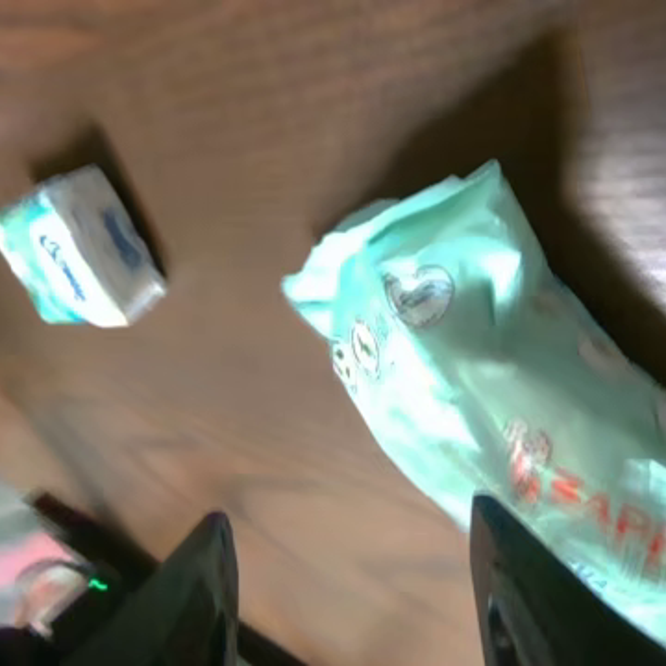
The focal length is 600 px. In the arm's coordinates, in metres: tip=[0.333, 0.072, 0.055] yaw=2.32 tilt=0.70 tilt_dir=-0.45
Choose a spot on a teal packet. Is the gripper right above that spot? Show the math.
Teal packet: pixel (511, 407)
Spot straight below the gripper: (528, 330)
Gap right in the image ≈ 0.011 m (measured parallel to the ground, though from here the point appears left of the landing spot)
Gap up in the image ≈ 0.012 m (measured parallel to the ground, though from here the point appears below the landing spot)
Image right, in the arm's axes = (cos(yaw), sin(yaw)) = (cos(2.32), sin(2.32)) = (-0.681, 0.732)
Image up, in the arm's axes = (-sin(yaw), cos(yaw)) = (-0.732, -0.681)
Move = gap right * image right + gap up * image up = 0.011 * (-0.681, 0.732) + 0.012 * (-0.732, -0.681) = (-0.016, 0.000) m
Goal = tip + move = (0.333, 0.072) + (-0.016, 0.000) = (0.317, 0.072) m
Length of the move = sqrt((-0.016)^2 + 0.000^2) = 0.016 m
Lined up (within 0.02 m)? 0.016 < 0.02, so yes
